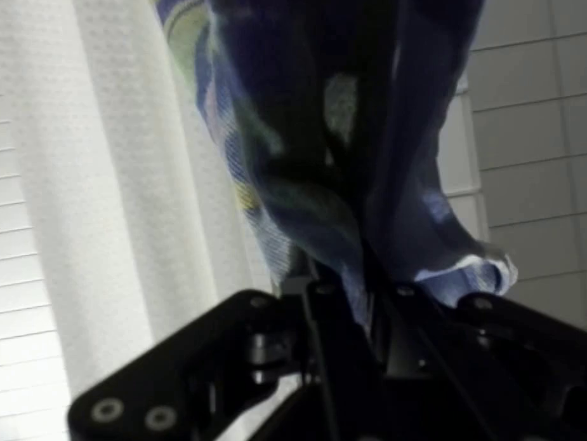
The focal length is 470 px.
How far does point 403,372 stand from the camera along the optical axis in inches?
4.50

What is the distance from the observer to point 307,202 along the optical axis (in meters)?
0.143

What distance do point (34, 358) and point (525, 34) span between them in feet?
4.437

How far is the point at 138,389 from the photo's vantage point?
0.284 ft

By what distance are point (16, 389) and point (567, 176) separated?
1.391m

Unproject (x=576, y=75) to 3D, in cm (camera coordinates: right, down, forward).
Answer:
(35.8, -18.4, 62.4)

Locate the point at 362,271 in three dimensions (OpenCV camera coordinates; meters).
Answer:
(0.021, 0.016, 0.146)

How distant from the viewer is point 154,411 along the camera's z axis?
83 mm

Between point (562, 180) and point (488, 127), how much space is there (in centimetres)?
12.2

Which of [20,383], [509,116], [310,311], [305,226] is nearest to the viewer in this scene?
[310,311]

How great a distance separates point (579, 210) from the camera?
2.102ft

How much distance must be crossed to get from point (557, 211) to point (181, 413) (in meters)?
0.664

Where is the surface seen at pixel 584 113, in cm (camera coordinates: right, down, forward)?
(37.0, -13.7, 62.9)

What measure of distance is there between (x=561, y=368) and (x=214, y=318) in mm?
78

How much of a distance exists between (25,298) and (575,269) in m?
1.281

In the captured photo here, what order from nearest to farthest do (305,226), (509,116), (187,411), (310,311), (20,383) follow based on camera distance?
(187,411)
(310,311)
(305,226)
(509,116)
(20,383)

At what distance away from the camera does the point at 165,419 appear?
0.083m

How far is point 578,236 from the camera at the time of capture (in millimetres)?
644

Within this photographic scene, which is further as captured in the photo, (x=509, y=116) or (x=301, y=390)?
(x=509, y=116)

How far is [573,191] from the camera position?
0.638 m

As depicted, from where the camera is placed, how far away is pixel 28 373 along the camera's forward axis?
1250 mm

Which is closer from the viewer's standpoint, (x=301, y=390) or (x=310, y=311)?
(x=301, y=390)
